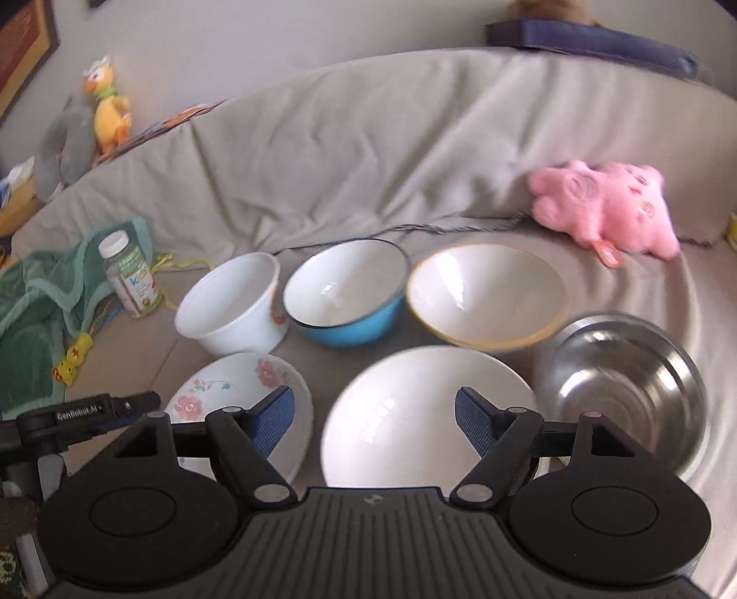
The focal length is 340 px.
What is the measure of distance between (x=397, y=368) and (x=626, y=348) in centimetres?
21.8

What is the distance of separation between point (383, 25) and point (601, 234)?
0.572 meters

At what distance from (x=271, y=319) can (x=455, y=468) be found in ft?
0.817

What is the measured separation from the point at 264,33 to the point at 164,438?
0.815m

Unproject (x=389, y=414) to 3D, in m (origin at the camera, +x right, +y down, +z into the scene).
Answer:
(0.013, 0.087, 0.277)

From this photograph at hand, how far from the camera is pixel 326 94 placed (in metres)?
0.442

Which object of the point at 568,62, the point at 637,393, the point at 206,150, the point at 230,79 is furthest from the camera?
the point at 230,79

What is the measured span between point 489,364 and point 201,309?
35.1 cm

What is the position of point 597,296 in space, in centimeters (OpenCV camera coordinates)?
(26.5, -1.6, 34.9)

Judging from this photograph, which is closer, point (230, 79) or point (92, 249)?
point (92, 249)

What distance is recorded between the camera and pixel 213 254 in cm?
66.0

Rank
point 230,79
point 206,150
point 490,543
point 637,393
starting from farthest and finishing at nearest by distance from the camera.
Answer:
point 230,79, point 206,150, point 637,393, point 490,543

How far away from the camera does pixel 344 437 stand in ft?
0.824

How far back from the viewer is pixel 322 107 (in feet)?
1.493

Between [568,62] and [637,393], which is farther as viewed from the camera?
[568,62]

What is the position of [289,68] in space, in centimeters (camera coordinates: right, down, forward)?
(-18.4, -52.5, 60.1)

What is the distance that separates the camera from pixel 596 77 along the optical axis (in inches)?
13.74

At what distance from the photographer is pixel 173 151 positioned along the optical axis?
529 millimetres

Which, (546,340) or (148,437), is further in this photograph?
(546,340)

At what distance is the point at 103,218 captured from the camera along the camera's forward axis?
632 mm

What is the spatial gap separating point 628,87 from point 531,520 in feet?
1.994

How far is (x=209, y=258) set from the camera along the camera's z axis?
654 mm

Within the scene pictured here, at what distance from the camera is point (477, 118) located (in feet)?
1.397
